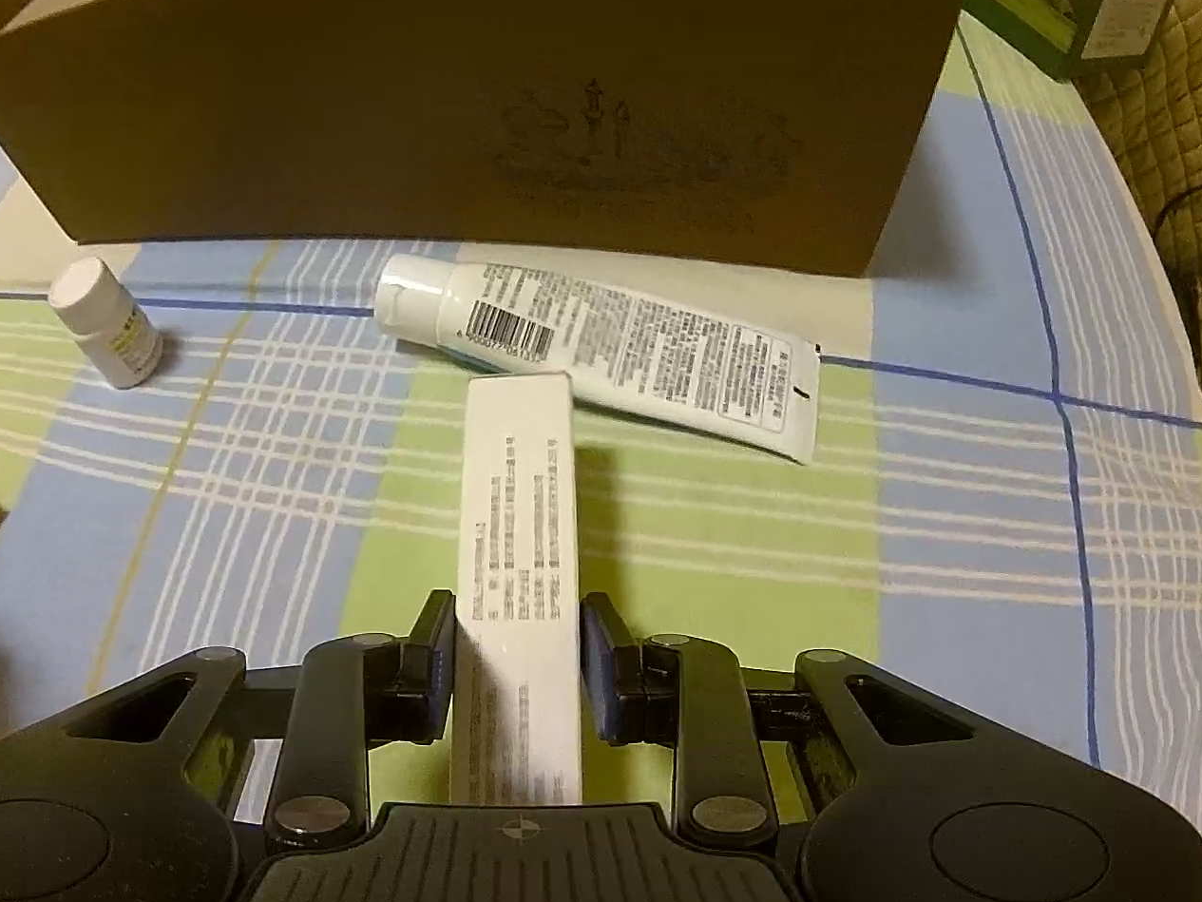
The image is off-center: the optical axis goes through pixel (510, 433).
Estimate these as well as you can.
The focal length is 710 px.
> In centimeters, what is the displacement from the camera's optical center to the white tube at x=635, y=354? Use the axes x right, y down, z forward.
(3.4, -2.6, 21.4)
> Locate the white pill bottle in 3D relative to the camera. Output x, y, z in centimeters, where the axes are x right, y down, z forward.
(-14.7, -4.7, 20.8)
